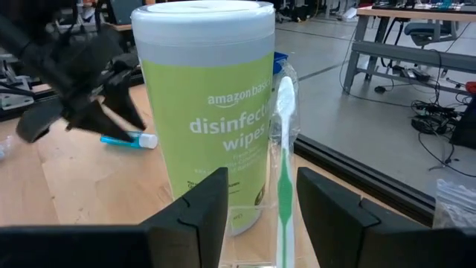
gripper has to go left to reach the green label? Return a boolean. True
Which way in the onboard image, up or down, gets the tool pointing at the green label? Up.
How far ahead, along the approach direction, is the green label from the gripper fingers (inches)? About 2.6 inches.
